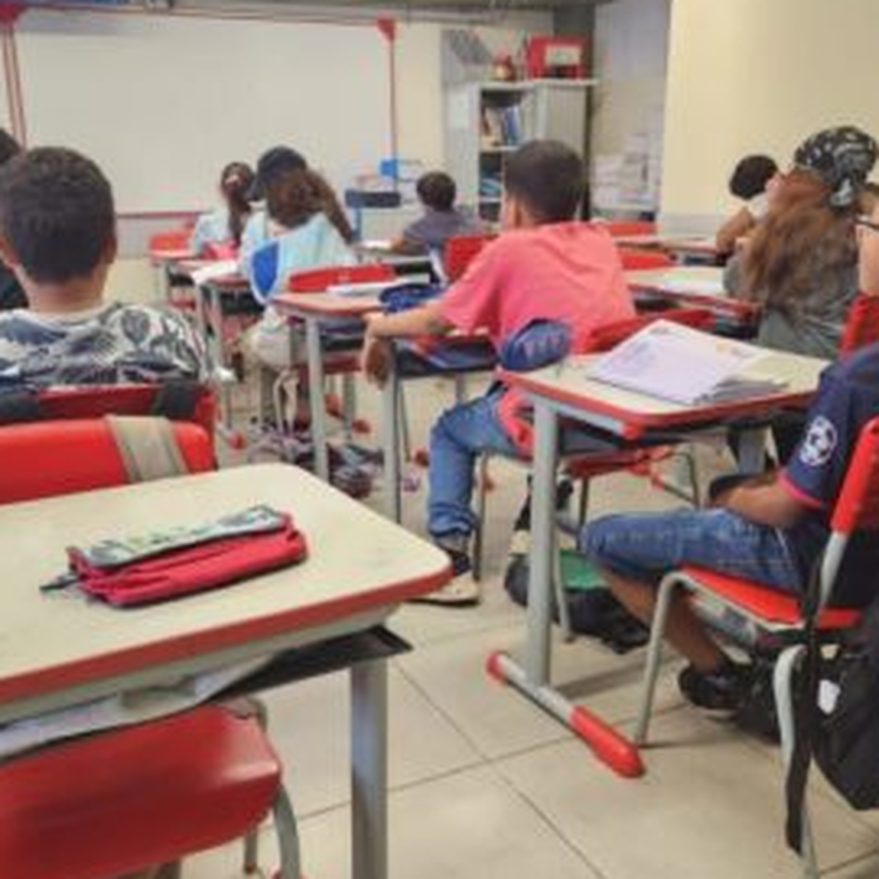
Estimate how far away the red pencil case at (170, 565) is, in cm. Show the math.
Opposite edges: (61, 585), (307, 546)
Physical span: about 23.5 cm
Span in pixels = sqrt((307 - 61)^2 + (585 - 546)^2) = 249 px
Focal length: about 950 px
Distance = focal length * physical span / span in pixels = 950 * 23.5 / 249 = 89.7 cm
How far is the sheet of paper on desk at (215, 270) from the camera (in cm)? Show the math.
Opposite edges: (190, 276), (238, 266)
Physical span: about 21.3 cm
Span in pixels = sqrt((238 - 190)^2 + (276 - 266)^2) = 49 px
Distance = focal length * physical span / span in pixels = 950 * 21.3 / 49 = 413.0 cm
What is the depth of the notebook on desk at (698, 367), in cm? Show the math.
Opposite edges: (614, 347), (778, 391)
Physical span: about 32.1 cm
Span in pixels = sqrt((778 - 614)^2 + (391 - 347)^2) = 170 px
Distance = focal length * physical span / span in pixels = 950 * 32.1 / 170 = 179.4 cm
